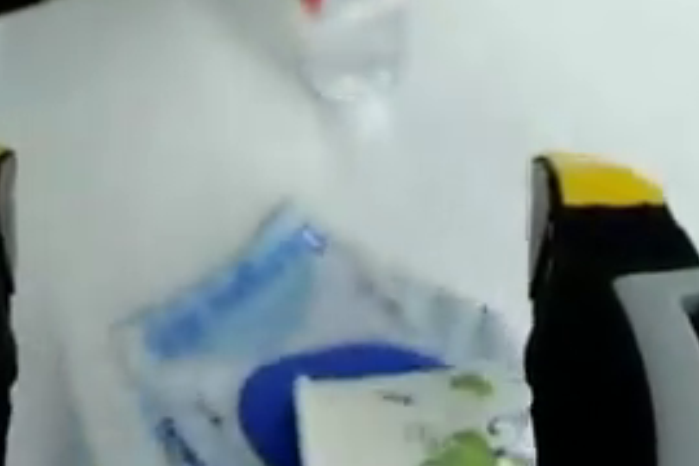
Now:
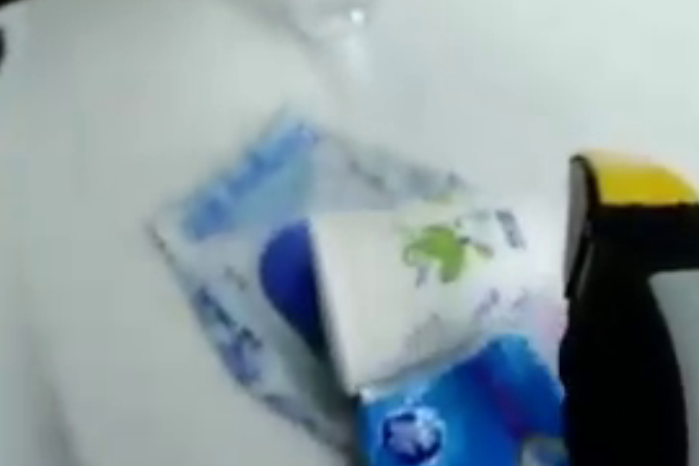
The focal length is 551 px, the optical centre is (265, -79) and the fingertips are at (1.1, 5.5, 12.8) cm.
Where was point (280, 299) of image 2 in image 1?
[259, 440]
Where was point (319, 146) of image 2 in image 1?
[325, 255]
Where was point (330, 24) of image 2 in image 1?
[348, 84]
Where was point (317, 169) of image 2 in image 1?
[320, 285]
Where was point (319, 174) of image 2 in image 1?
[322, 292]
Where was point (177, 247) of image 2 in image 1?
[139, 366]
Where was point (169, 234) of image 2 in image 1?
[131, 349]
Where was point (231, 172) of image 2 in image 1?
[214, 281]
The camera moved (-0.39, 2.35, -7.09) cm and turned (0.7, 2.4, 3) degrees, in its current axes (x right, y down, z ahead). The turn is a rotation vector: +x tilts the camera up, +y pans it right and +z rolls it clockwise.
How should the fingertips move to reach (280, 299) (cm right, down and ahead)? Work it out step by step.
In image 1: (259, 440)
Lens distortion: too large to triangulate
Depth by eye ≈ 19.6 cm
Right of the camera ≈ 0.7 cm
Down from the camera ≈ 16.2 cm
Offset = (right, down, depth) − fingertips = (0.7, 16.2, 19.6) − (1.1, 5.5, 12.8) = (-0.4, 10.7, 6.8) cm
Would closing now pinch that exact spot? no
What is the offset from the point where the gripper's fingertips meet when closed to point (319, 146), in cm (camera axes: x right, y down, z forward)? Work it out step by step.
In image 1: (325, 255)
Lens distortion: too large to triangulate
Depth by eye ≈ 27.0 cm
Right of the camera ≈ 2.8 cm
Down from the camera ≈ 11.7 cm
Offset = (right, down, depth) − fingertips = (2.8, 11.7, 27.0) − (1.1, 5.5, 12.8) = (1.7, 6.2, 14.2) cm
Would closing now pinch that exact spot? no
